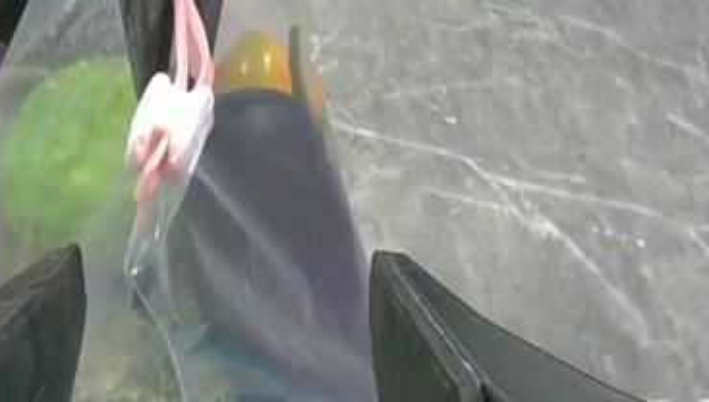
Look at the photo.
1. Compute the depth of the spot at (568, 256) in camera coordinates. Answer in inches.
21.7 in
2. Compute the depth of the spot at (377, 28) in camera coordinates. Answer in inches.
23.8 in
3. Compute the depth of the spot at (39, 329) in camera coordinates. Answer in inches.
4.6 in
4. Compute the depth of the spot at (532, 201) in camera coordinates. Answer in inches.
22.2 in
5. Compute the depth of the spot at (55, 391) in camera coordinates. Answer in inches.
4.9 in
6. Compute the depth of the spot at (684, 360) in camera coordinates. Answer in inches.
20.9 in
